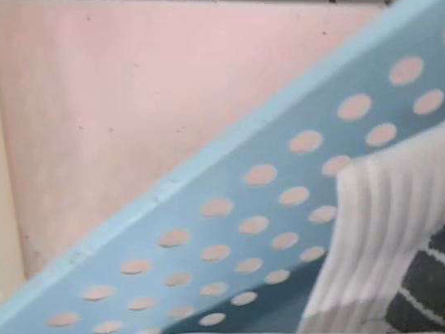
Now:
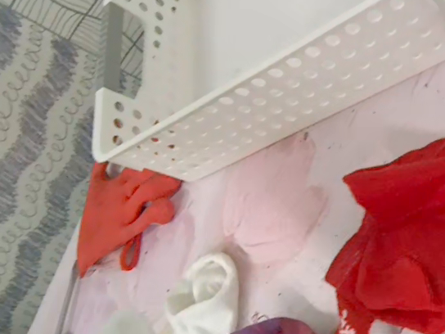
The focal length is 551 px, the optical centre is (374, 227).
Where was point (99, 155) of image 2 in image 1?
out of view
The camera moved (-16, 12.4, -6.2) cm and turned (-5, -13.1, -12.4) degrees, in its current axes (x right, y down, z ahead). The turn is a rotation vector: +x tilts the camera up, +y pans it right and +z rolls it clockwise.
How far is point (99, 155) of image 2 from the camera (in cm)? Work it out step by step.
Match in image 1: out of view, so can't triangulate
Depth ~ 41.2 cm
